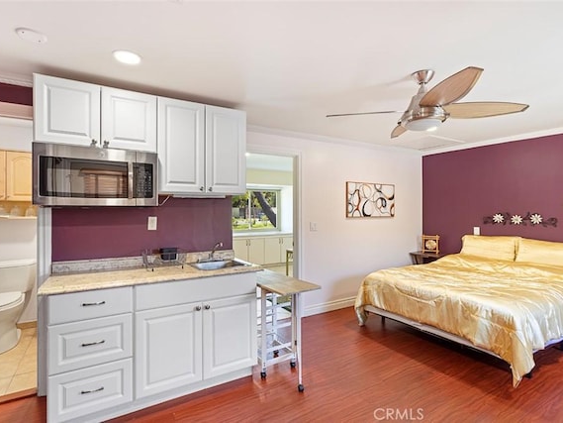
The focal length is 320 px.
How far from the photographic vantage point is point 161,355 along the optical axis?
224 centimetres

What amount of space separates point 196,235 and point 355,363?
6.07 feet

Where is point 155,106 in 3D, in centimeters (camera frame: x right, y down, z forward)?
(-99, -82, 251)

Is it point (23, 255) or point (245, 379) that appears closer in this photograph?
point (245, 379)

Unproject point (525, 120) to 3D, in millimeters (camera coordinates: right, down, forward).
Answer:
(2645, -986, 3601)

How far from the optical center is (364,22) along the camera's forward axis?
69.2 inches

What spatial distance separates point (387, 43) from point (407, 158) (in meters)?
3.55

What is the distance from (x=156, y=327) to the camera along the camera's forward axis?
87.4 inches

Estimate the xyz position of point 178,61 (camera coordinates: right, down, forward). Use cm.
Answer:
(-70, -101, 217)

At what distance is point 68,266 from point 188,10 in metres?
2.03

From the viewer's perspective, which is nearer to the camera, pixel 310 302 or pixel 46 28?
pixel 46 28

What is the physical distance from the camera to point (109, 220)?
2.62 m

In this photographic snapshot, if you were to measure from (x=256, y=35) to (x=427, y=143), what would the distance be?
140 inches

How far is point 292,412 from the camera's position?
7.29ft

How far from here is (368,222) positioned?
4787mm

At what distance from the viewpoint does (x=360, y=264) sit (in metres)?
4.70

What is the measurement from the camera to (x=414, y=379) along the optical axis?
265 centimetres

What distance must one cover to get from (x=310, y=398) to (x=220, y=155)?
6.71 feet

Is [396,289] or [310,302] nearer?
[396,289]

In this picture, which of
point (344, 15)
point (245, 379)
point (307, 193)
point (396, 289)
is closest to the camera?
point (344, 15)

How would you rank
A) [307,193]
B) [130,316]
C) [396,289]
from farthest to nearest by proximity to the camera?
[307,193], [396,289], [130,316]

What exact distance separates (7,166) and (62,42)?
7.26ft

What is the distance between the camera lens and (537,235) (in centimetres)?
417
